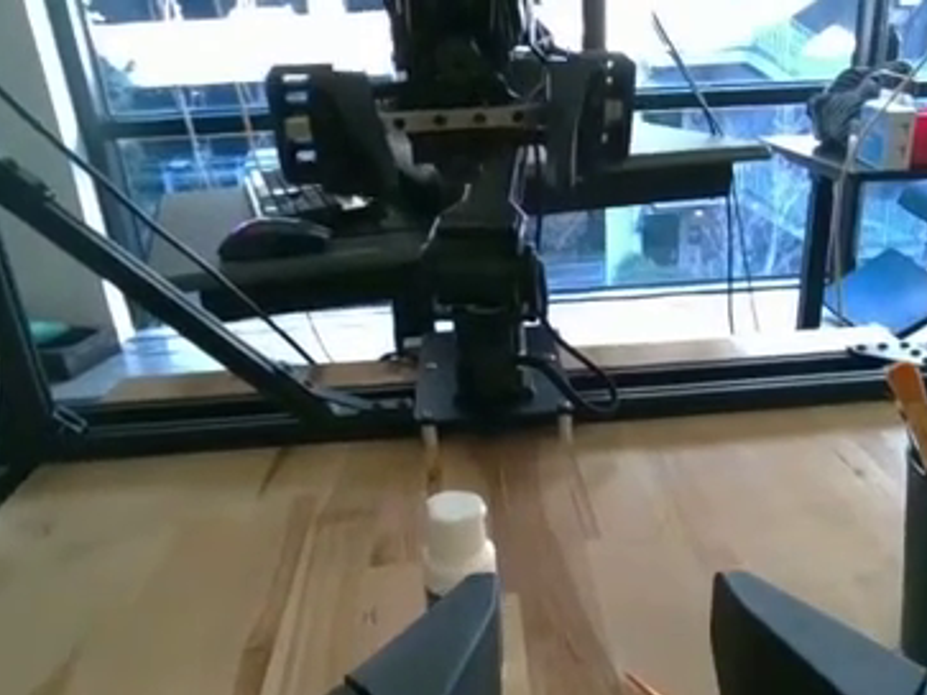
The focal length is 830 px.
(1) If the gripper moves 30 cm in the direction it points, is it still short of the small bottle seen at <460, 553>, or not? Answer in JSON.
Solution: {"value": false}
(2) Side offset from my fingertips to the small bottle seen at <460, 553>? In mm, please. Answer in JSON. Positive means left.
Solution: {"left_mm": 47}
